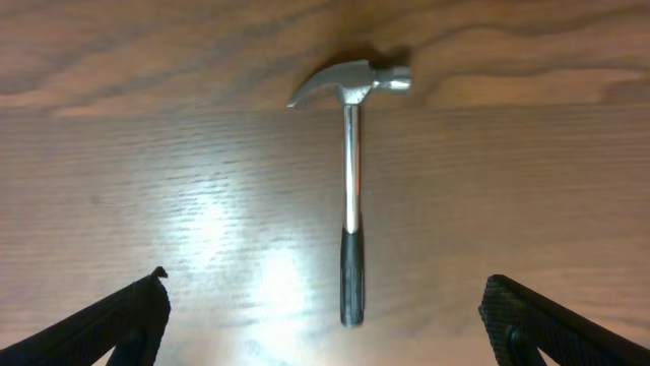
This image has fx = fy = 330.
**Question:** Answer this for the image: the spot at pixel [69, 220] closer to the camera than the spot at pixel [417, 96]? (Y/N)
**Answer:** N

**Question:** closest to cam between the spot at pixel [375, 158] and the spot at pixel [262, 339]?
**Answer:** spot at pixel [375, 158]

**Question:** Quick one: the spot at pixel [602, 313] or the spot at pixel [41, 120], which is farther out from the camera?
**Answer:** spot at pixel [602, 313]

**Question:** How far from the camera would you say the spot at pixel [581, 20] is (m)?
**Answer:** 0.176

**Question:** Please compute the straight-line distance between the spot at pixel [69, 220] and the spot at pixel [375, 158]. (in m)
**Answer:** 0.209

